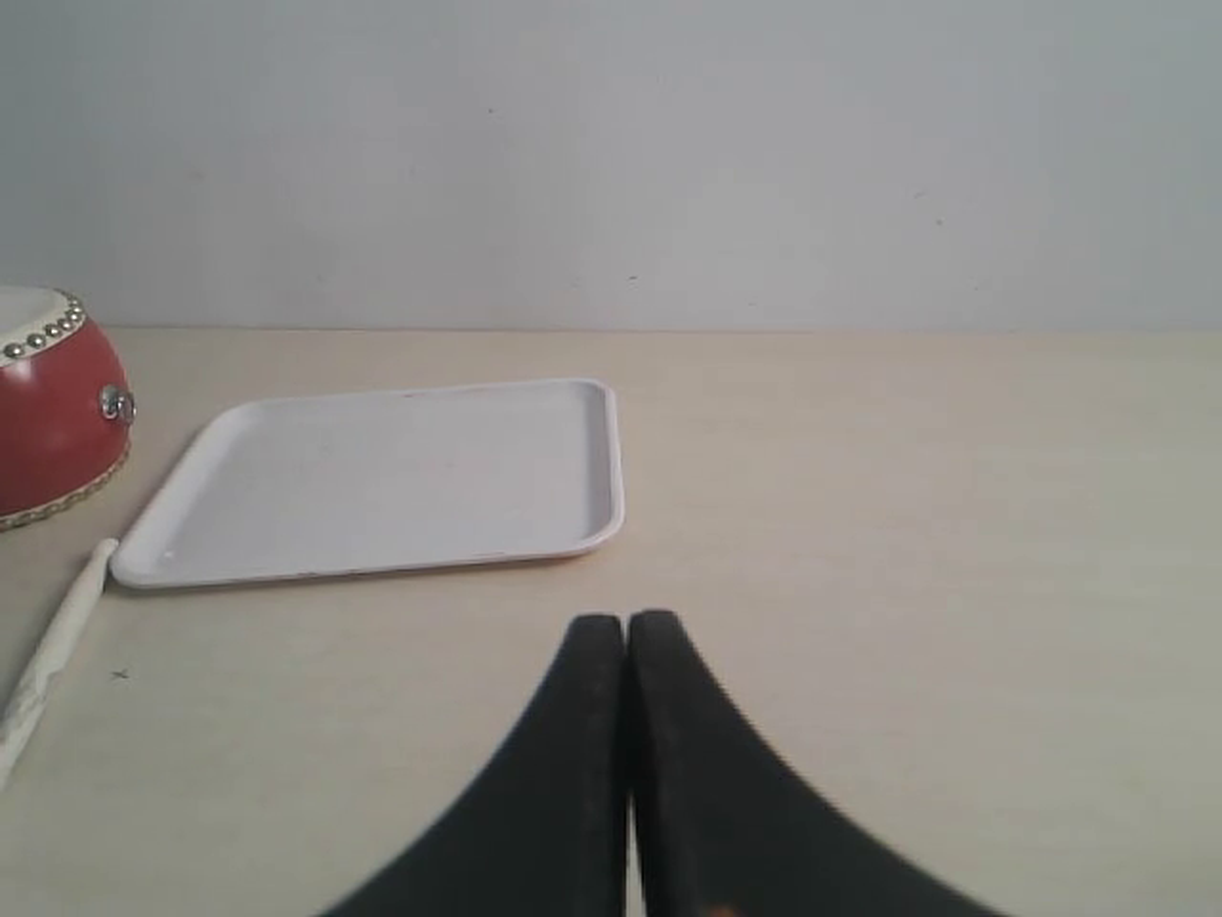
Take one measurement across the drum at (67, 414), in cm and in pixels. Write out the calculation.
Actual size ~ 12.3 cm
Edges: (67, 295), (67, 507)
Size in pixels = 507 - 295 = 212 px
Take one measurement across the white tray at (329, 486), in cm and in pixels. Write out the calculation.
Actual size ~ 26.4 cm
Edges: (154, 498), (618, 463)
Size in pixels = sqrt((618 - 154)**2 + (498 - 463)**2) = 465 px
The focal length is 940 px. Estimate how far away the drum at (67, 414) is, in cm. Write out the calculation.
Depth = focal length * actual size / size in pixels = 940 * 12.3 / 212 = 54.5 cm
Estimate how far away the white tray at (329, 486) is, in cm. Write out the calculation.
Depth = focal length * actual size / size in pixels = 940 * 26.4 / 465 = 53.4 cm
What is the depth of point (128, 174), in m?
0.73
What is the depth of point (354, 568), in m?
0.47
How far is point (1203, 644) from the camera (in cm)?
39.7
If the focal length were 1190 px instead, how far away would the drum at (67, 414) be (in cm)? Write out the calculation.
Depth = focal length * actual size / size in pixels = 1190 * 12.3 / 212 = 69.0 cm
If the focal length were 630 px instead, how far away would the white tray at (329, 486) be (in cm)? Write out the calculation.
Depth = focal length * actual size / size in pixels = 630 * 26.4 / 465 = 35.8 cm
